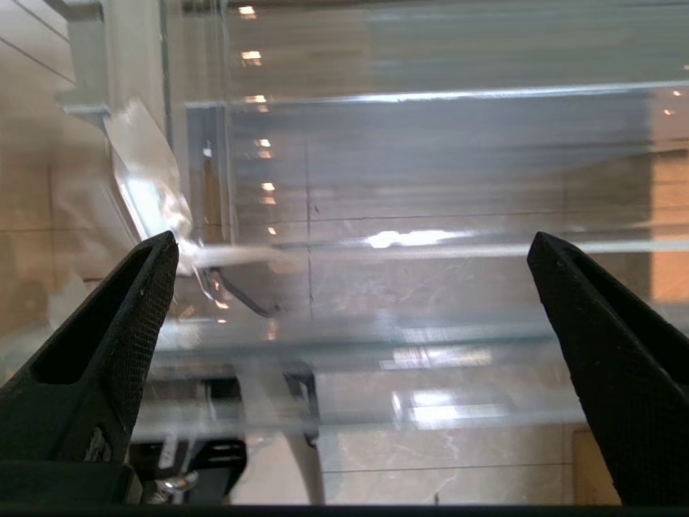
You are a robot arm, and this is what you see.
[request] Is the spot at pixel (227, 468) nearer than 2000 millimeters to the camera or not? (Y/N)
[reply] Y
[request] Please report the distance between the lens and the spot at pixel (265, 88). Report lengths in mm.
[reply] 310 millimeters
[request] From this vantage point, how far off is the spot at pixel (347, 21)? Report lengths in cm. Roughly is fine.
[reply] 31 centimeters
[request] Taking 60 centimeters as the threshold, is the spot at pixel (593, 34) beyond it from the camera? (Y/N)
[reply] N
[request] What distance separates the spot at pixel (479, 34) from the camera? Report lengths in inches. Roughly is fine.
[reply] 12 inches
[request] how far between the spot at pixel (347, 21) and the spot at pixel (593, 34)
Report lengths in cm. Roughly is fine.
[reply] 16 centimeters
